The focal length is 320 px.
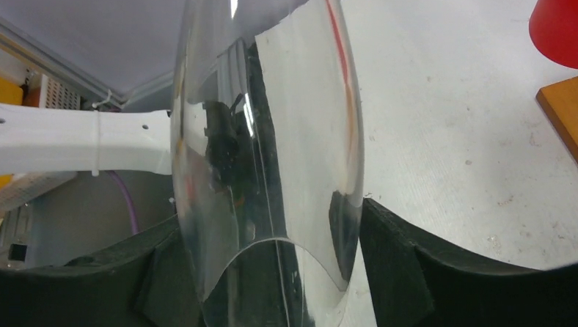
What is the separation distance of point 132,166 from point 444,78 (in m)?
0.42

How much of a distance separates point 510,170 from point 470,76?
143 mm

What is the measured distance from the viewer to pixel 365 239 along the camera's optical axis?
0.12 meters

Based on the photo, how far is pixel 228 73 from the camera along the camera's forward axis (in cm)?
8.1

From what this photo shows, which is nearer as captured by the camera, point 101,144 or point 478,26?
point 101,144

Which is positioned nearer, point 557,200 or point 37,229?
point 557,200

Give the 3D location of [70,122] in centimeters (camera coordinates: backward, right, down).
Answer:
(-31.5, -21.6, -4.0)

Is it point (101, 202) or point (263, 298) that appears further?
point (101, 202)

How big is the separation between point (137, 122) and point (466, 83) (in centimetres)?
42.4

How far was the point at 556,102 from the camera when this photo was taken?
1.202ft

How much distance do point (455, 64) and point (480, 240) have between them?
24.9cm

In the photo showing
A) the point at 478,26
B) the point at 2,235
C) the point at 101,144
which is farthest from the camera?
the point at 2,235

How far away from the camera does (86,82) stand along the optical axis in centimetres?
63.2

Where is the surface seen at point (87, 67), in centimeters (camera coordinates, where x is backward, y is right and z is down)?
(-61.3, -38.7, -18.6)

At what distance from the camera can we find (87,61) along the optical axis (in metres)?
0.60

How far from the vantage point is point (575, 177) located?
0.35m

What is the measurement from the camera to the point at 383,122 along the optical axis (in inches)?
17.93

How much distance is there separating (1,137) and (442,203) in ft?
1.50

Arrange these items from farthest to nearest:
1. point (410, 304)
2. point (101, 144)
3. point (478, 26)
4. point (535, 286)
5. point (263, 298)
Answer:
point (478, 26) > point (101, 144) > point (263, 298) > point (410, 304) > point (535, 286)

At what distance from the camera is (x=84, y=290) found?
0.157 ft

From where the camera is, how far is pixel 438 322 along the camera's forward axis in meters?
0.06

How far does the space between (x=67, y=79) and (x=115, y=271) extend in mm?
691

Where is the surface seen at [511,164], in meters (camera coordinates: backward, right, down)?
(-0.375, 0.268, 0.001)
